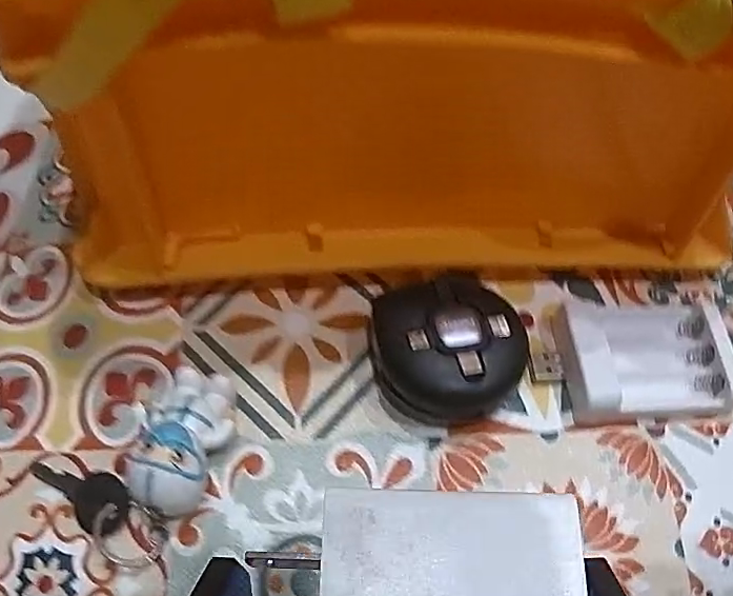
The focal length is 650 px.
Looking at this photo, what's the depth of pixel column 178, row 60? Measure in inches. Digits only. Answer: 6.7
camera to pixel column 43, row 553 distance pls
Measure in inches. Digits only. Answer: 7.6
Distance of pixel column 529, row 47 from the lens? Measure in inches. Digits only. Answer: 6.9
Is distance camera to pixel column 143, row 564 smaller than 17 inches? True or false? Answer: true
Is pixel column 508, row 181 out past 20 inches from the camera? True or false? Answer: false
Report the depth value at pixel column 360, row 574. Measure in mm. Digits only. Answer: 97
